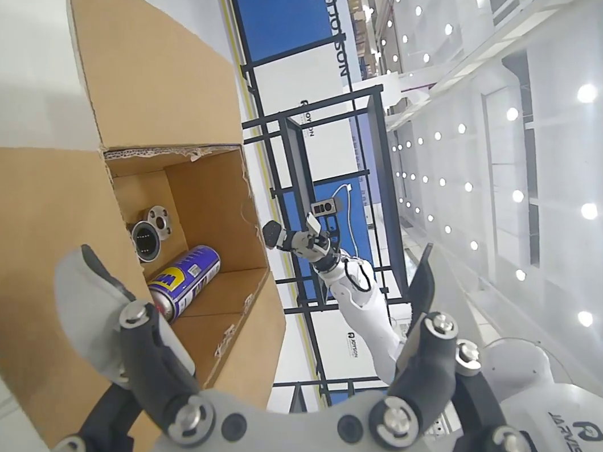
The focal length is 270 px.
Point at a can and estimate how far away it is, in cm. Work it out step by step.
Location: (174, 287)
Edge pixels: (170, 265), (198, 292)
Size in the image = sqrt((198 - 170)^2 + (292 - 265)^2) = 39 px
Physical size: about 6.0 cm
Distance from the camera = focal length * physical size / size in the image = 270 * 6.0 / 39 = 41.5 cm
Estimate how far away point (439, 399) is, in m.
0.063
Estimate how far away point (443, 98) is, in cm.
504.2
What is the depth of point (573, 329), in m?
3.517
